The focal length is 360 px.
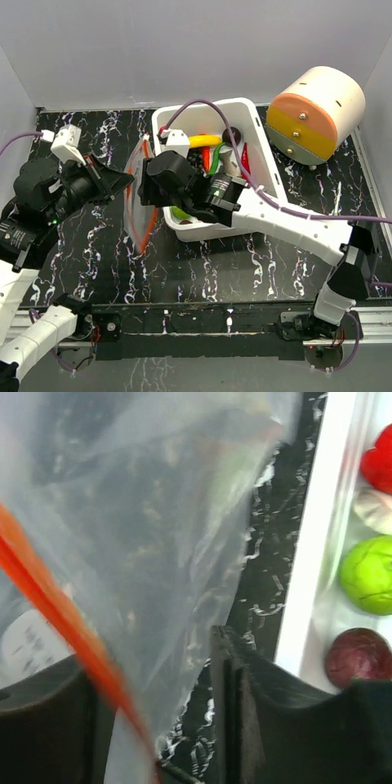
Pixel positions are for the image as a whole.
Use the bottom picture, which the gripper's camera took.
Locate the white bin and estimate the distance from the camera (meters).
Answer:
(328, 490), 0.225 meters

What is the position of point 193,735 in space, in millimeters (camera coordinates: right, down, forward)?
(-3, 166, 396)

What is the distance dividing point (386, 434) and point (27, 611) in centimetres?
48.2

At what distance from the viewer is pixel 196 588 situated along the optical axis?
1.342ft

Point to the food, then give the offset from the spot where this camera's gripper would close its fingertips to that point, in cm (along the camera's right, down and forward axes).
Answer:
[383, 572], offset (15.8, -3.0, 13.0)

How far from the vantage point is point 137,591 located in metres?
0.44

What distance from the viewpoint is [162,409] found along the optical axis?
0.45 m

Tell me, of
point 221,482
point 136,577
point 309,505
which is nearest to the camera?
point 309,505

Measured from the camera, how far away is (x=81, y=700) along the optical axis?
89 millimetres

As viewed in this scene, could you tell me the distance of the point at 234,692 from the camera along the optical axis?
100 millimetres

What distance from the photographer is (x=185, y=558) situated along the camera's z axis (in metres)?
0.42

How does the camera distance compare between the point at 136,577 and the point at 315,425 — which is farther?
the point at 136,577

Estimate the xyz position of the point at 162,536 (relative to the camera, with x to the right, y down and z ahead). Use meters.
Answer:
(-0.042, -0.062, 0.431)

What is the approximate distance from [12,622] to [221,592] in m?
0.33

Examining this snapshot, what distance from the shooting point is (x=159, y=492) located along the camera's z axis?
43.7 centimetres

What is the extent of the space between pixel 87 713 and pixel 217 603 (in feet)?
1.01

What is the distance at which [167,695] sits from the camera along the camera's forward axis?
41.2 cm

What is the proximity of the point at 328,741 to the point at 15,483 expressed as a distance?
23.55 inches

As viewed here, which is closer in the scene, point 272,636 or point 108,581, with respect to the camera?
point 272,636
